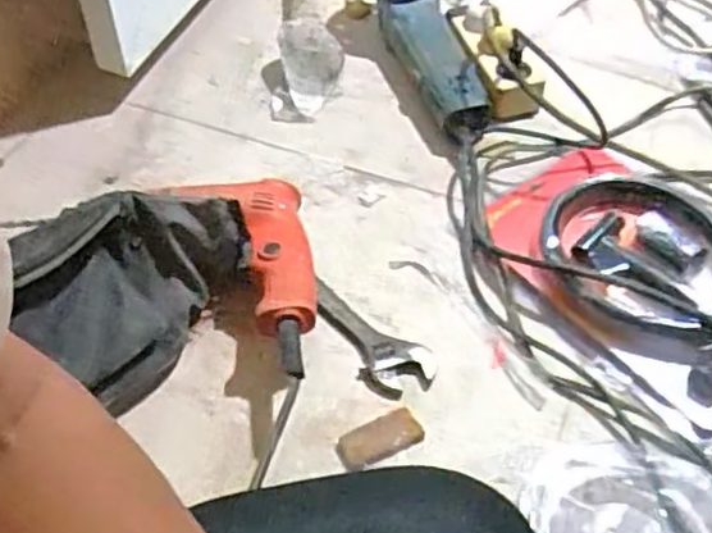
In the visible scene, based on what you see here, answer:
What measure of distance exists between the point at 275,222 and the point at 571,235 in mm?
255

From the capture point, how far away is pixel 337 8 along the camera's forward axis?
1009mm

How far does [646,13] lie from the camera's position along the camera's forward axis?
95.5cm

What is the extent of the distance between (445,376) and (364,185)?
22.7cm

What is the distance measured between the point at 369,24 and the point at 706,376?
1.814 ft

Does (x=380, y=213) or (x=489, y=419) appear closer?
(x=489, y=419)

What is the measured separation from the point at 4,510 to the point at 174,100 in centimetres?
65.7

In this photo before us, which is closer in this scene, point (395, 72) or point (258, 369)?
point (258, 369)

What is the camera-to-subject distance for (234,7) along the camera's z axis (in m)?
0.989

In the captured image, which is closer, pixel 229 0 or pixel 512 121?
pixel 512 121

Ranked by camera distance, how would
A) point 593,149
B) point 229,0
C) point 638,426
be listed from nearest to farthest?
point 638,426, point 593,149, point 229,0

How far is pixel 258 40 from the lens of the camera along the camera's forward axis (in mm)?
956

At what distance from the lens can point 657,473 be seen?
59.0 cm

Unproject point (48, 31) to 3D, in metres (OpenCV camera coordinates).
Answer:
(-0.318, -0.242, 0.839)

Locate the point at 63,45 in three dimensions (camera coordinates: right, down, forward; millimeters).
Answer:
(-304, -229, 844)

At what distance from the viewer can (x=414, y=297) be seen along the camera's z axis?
71.7 cm

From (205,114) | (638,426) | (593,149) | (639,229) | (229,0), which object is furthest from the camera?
(229,0)

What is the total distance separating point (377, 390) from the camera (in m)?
0.648

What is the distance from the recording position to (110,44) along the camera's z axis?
84.1 cm

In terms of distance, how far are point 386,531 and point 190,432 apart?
0.254 m

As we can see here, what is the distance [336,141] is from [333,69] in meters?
0.117

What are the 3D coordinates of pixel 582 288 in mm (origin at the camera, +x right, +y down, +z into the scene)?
(187, 18, 680)

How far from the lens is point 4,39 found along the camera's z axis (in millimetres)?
847
